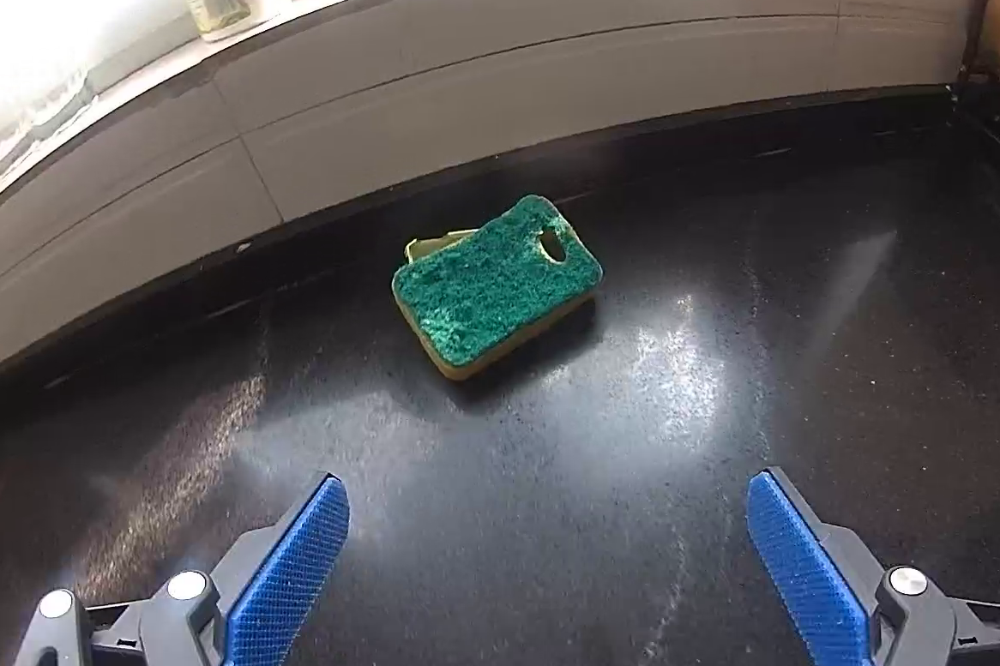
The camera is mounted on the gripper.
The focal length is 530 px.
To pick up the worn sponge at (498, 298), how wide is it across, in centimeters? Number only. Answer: 6.2
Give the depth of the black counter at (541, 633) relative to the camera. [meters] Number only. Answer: 0.194
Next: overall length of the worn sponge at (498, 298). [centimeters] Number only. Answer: 9.9
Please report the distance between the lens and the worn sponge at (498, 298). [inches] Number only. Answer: 10.5
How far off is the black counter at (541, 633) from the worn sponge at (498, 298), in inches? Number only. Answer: 6.4
